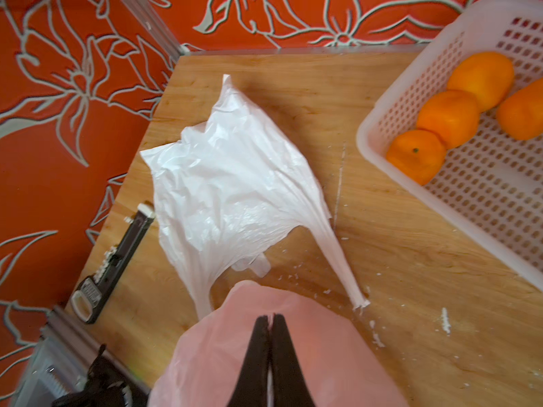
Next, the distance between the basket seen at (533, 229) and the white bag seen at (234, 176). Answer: 46.0 centimetres
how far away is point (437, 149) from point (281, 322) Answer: 33.6 centimetres
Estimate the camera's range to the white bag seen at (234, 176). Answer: 47.4 centimetres
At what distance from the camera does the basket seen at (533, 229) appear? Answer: 29.6 centimetres
